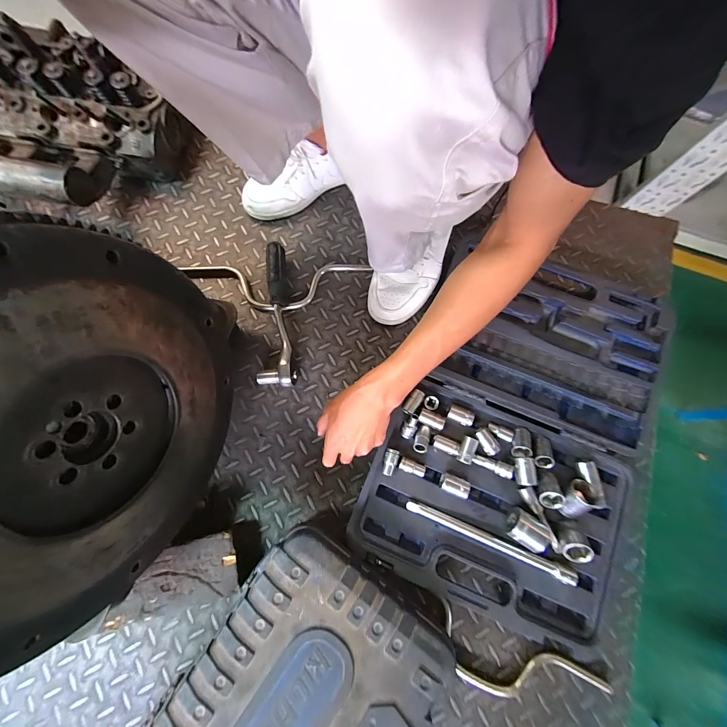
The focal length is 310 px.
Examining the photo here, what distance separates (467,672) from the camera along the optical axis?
0.438 m

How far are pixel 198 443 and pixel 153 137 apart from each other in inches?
21.56

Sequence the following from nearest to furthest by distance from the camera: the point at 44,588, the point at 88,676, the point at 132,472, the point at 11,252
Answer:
1. the point at 11,252
2. the point at 44,588
3. the point at 132,472
4. the point at 88,676

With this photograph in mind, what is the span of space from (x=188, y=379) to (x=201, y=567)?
0.950 ft

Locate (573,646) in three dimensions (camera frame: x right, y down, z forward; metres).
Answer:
(0.273, 0.367, 0.406)

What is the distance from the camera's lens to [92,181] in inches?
20.59

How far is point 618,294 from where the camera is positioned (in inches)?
20.92

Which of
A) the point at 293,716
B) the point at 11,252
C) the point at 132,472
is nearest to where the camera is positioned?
the point at 11,252

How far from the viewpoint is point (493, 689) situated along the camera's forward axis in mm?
432

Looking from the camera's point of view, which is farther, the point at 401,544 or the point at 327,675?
the point at 401,544

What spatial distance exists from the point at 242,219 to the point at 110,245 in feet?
1.364

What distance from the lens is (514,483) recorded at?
0.463 meters

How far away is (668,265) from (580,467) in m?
0.411

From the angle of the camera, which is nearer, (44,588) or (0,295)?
(0,295)

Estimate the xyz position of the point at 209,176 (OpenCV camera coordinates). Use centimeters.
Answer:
(-30.1, -36.6, 61.4)

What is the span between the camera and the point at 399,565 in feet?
1.468

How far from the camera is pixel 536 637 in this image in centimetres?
42.5

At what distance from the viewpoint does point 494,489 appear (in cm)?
46.8

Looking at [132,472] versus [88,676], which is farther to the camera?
[88,676]

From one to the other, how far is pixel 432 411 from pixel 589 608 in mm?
342

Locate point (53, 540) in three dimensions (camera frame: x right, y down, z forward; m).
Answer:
(-0.226, 0.129, 0.228)

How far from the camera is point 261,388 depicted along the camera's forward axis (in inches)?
20.81

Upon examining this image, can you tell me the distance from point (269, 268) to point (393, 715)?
2.055 ft
